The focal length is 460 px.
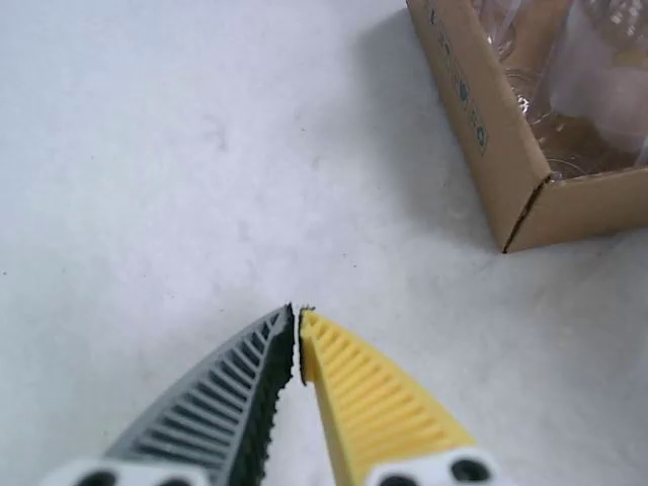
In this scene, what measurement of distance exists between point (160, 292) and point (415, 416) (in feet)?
0.494

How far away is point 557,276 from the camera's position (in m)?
0.179

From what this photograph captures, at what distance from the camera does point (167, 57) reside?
11.25 inches

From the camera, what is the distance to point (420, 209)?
0.206m

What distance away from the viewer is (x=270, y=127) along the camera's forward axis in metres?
0.245

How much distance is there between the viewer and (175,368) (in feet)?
0.631

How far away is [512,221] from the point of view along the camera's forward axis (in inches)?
6.69

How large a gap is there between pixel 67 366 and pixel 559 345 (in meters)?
0.203

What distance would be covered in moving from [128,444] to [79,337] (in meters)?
0.146

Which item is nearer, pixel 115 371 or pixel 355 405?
pixel 355 405

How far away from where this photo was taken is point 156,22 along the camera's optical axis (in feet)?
0.997

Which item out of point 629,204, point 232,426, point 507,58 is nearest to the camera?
point 232,426

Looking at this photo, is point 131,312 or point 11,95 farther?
point 11,95

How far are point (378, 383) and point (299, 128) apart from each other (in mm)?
168

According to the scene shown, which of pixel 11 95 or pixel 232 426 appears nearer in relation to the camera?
pixel 232 426

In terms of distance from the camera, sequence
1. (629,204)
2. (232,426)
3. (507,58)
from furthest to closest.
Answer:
(507,58) → (629,204) → (232,426)

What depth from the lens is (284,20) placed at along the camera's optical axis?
0.927 ft

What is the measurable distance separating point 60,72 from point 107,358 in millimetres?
203

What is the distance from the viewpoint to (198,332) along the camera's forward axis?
197 mm

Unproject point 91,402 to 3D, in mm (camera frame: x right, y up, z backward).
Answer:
(-98, -66, -192)

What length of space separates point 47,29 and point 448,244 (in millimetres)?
315

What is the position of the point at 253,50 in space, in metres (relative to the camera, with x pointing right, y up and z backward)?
(-0.043, 0.117, -0.275)

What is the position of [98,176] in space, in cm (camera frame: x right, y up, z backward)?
(-12.3, 3.7, -25.0)
